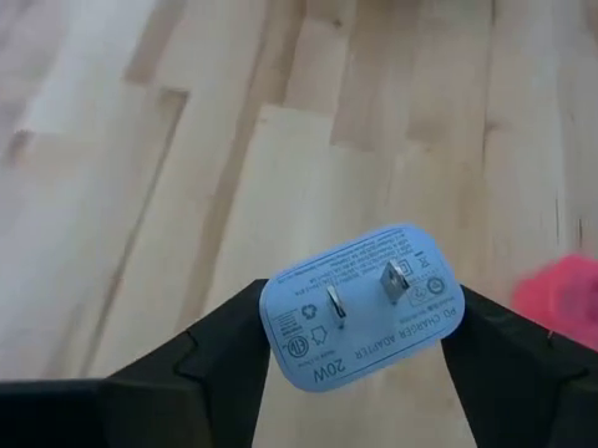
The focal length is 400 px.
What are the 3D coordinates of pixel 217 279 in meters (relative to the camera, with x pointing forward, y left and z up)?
(0.184, 0.036, -0.025)

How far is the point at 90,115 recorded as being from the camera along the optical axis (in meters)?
0.217

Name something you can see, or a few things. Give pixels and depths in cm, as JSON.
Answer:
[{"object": "lavender charger block", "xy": [361, 305], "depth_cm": 8.0}]

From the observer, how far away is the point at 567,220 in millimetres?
194

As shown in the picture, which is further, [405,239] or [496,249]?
[496,249]

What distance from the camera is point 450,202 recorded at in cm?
19.8

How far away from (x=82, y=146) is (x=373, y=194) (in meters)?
0.149

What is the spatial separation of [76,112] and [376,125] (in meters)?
0.159

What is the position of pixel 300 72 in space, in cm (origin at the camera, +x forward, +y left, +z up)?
(22.8, -0.1, 8.5)

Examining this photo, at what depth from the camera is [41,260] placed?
0.187m

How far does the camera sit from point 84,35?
23.8cm

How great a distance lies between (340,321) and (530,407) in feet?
0.116

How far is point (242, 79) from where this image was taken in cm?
22.6

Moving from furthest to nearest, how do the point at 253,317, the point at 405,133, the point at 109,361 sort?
the point at 405,133
the point at 109,361
the point at 253,317

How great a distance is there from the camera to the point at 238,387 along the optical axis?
0.076 m

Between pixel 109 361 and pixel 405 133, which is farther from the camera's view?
pixel 405 133

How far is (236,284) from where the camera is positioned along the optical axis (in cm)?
18.3

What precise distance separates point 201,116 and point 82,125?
0.061 metres
